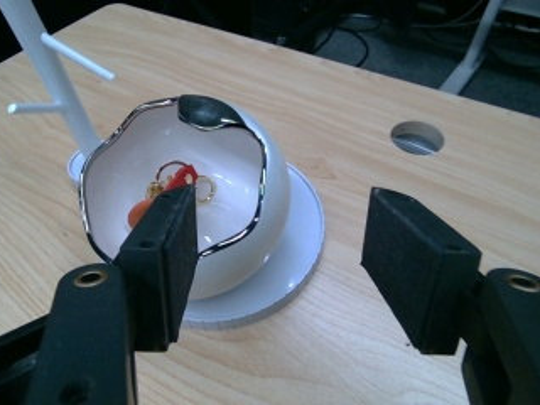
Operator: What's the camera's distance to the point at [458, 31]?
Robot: approximately 166.7 centimeters
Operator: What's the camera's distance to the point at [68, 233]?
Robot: approximately 31.1 centimeters
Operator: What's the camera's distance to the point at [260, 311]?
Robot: approximately 24.8 centimeters
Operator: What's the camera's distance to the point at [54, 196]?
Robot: approximately 33.9 centimeters
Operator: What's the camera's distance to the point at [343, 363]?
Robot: approximately 23.7 centimeters
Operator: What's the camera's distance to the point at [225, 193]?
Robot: approximately 28.7 centimeters
